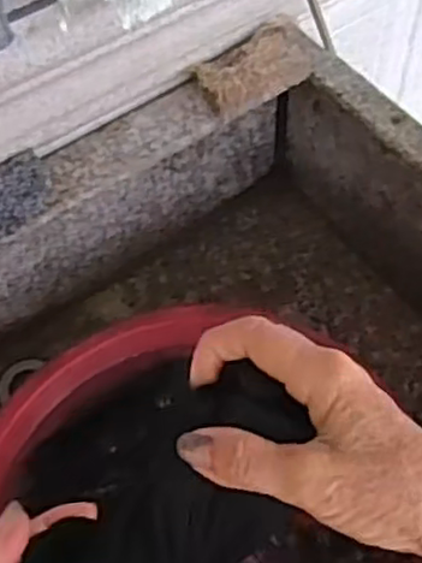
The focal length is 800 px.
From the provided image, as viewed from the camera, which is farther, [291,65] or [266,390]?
[291,65]

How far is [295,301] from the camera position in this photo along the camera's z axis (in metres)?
0.860

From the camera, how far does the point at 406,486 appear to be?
1.001ft

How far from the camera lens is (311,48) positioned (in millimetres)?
753

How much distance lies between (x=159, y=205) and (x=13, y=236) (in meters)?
0.210

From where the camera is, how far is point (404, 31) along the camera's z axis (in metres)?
0.917

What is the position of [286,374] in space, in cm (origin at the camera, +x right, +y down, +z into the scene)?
(3.2, 3.8, 33.5)

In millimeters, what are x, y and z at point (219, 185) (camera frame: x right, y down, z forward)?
(10, -108, 886)

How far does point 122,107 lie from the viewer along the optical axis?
721mm

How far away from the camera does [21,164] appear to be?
26.60 inches

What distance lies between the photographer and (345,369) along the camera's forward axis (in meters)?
0.326

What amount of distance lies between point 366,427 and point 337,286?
55.7cm

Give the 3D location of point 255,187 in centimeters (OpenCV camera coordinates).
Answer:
(5.3, -11.3, 94.0)

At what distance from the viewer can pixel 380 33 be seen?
88.9cm

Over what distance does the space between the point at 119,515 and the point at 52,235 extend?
0.908 feet

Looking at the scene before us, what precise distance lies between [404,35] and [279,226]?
0.274 metres

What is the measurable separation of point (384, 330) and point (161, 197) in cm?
27.2

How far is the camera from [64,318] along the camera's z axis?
859 mm

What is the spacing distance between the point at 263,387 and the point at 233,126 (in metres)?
0.535
